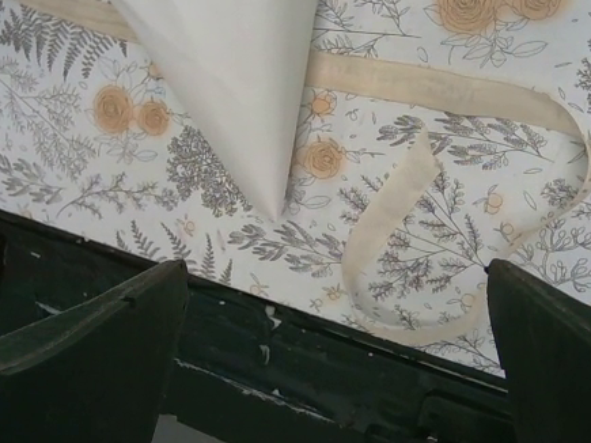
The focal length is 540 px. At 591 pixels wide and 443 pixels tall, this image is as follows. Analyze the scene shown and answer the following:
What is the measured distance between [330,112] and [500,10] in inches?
5.01

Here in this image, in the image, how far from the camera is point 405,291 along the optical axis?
1.203 feet

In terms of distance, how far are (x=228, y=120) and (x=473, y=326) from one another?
212 millimetres

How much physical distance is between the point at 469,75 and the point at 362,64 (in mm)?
72

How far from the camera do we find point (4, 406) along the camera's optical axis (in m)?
0.073

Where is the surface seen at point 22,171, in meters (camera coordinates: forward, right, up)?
(0.496, -0.244, 0.045)

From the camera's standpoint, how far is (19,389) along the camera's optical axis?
0.249 feet

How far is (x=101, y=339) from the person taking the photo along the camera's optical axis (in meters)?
0.099

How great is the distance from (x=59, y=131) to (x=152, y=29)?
0.174 m

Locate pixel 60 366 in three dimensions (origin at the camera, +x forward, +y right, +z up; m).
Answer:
(0.086, -0.036, -0.022)

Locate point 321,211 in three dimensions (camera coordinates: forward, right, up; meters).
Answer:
(0.383, 0.019, 0.008)

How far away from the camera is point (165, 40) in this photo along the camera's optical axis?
0.343 m

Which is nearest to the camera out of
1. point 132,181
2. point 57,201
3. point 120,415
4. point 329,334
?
point 120,415

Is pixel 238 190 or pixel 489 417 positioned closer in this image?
pixel 489 417

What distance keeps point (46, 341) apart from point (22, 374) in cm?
1.5

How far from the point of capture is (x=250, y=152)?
0.354 m

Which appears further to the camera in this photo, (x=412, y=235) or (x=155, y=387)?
(x=412, y=235)

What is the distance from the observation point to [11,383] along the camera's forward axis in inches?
2.92

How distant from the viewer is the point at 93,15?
0.438m

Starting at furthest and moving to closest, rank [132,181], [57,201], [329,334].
[57,201] → [132,181] → [329,334]

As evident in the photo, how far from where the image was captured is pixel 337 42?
358mm

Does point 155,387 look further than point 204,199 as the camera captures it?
No

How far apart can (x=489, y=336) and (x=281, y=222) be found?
16.6 centimetres
